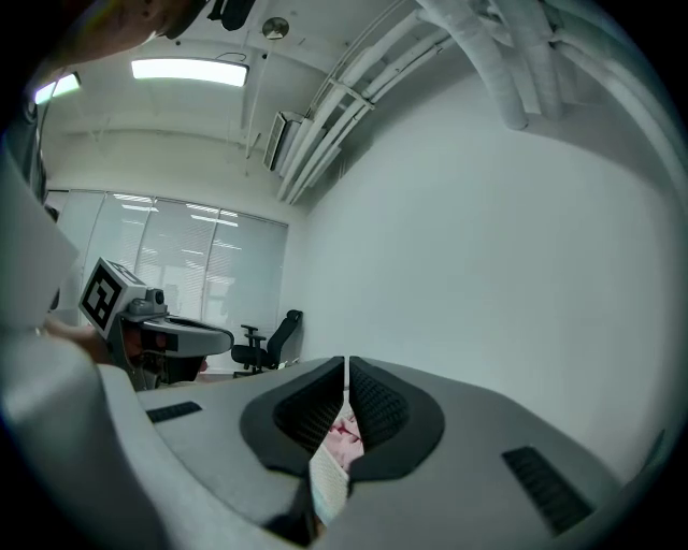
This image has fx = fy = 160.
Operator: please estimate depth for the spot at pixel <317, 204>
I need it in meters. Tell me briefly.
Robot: Measured from the camera, the spot at pixel <317, 204> is 2.254 m away.
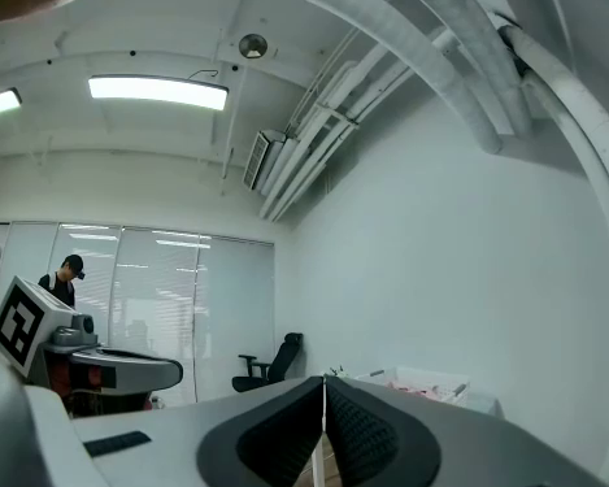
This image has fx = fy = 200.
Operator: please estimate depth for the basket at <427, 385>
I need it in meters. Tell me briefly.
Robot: Measured from the camera, the basket at <427, 385> is 0.548 m away.
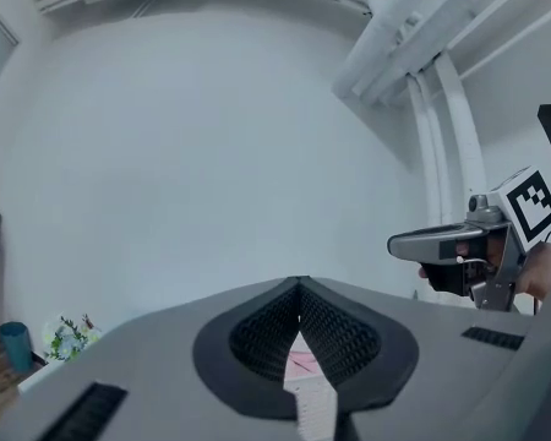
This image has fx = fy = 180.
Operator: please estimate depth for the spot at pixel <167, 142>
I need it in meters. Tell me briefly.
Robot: Measured from the camera, the spot at pixel <167, 142> is 0.783 m away.
